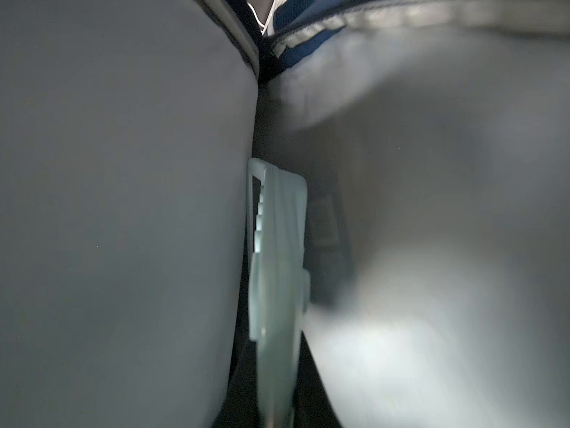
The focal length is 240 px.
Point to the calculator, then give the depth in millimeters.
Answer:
(275,259), 74 millimeters

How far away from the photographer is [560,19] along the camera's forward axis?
8.9 centimetres

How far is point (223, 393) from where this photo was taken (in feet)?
0.541

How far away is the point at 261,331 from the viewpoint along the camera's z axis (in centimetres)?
7.0

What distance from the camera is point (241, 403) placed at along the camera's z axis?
0.062 metres

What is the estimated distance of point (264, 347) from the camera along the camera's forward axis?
0.226 ft

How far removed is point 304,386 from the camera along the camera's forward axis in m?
0.068
